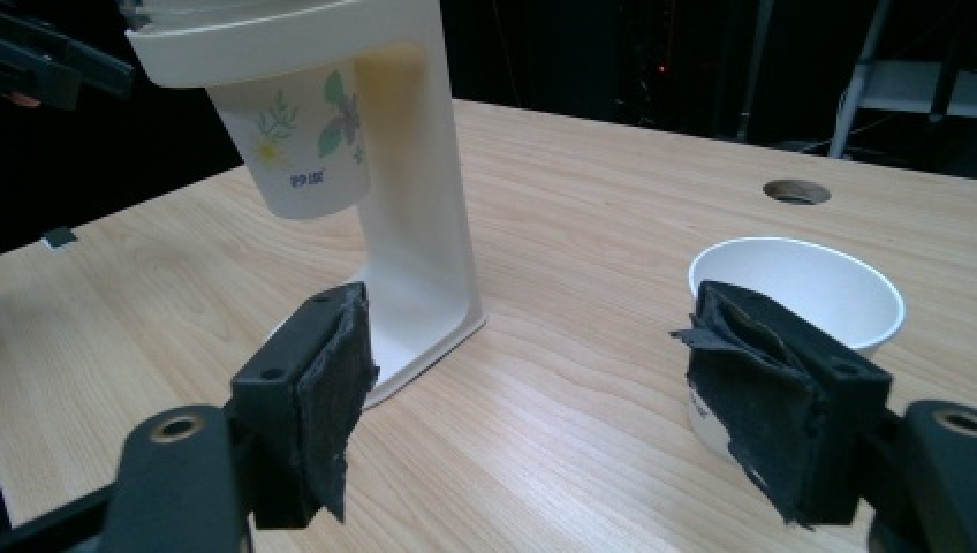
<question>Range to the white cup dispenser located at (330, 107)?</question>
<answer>around 0.215 m</answer>
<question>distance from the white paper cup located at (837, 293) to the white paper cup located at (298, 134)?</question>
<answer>around 0.240 m</answer>
